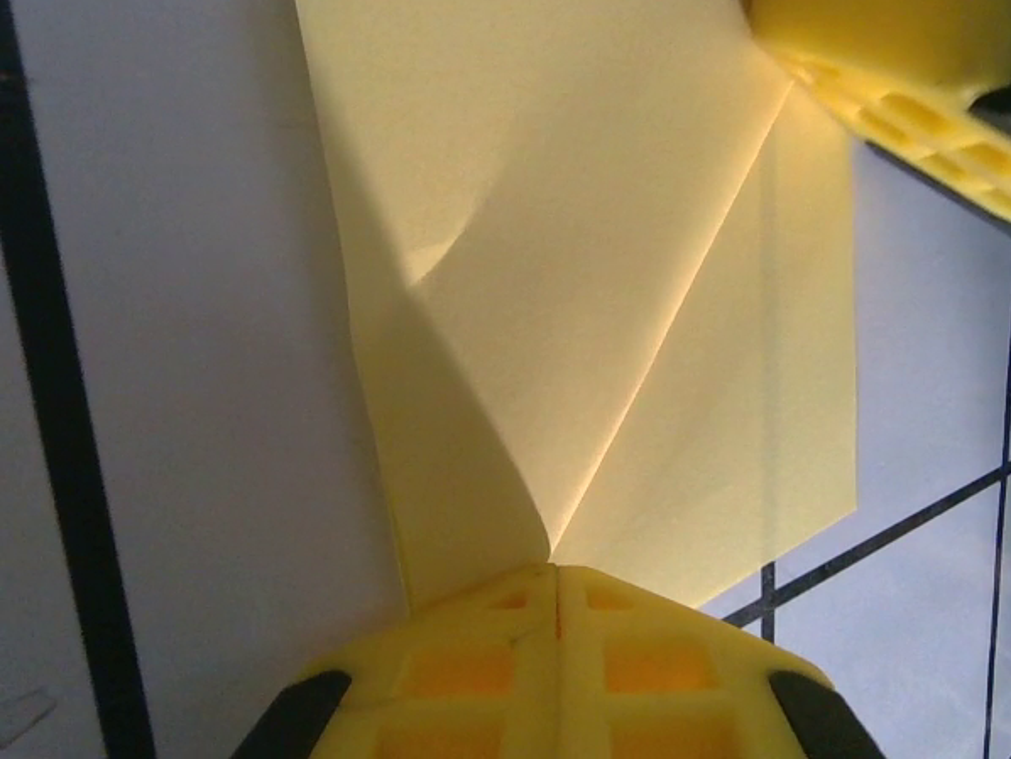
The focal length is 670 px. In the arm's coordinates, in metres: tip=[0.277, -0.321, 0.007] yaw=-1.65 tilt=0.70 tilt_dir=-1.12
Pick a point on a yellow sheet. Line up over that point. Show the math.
Yellow sheet: pixel (595, 239)
Spot straight below the gripper: (543, 597)
Error right in the image ≈ 0.008 m
Error up in the image ≈ 0.050 m
Image right, in the arm's axes = (cos(yaw), sin(yaw)) = (cos(-1.65), sin(-1.65)) = (-0.079, -0.997)
Image up, in the arm's axes = (-sin(yaw), cos(yaw)) = (0.997, -0.079)
Move = error right × image right + error up × image up = 0.008 × (-0.079, -0.997) + 0.050 × (0.997, -0.079) = (0.049, -0.012) m
Target = tip + move = (0.277, -0.321) + (0.049, -0.012) = (0.326, -0.333) m
Length of the move = √(0.049² + (-0.012)²) = 0.050 m
Lined up already (within 0.02 m)? 0.050 ≥ 0.02, so no
